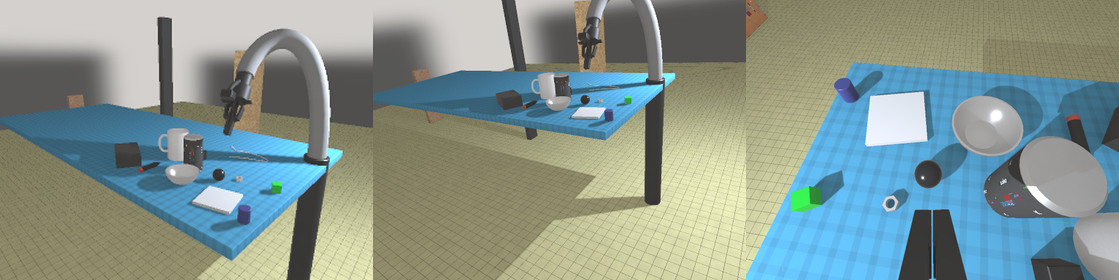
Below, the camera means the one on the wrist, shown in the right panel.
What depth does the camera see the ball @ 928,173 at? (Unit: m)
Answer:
It's roughly 0.212 m from the lens.
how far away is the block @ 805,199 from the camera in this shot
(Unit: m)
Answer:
Its depth is about 0.216 m.
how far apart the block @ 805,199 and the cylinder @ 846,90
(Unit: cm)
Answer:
~18.3 cm
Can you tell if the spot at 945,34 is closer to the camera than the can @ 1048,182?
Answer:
No
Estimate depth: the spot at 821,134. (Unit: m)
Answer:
Close to 0.287 m.
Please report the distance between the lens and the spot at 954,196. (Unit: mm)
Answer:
That's 236 mm.
